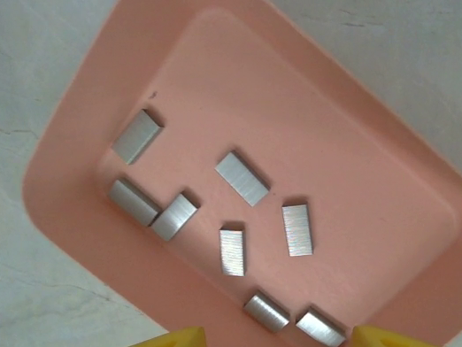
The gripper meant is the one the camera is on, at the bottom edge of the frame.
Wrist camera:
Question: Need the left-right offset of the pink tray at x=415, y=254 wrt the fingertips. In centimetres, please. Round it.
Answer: right: 7

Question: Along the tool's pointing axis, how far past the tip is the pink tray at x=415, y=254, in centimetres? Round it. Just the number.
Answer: 8

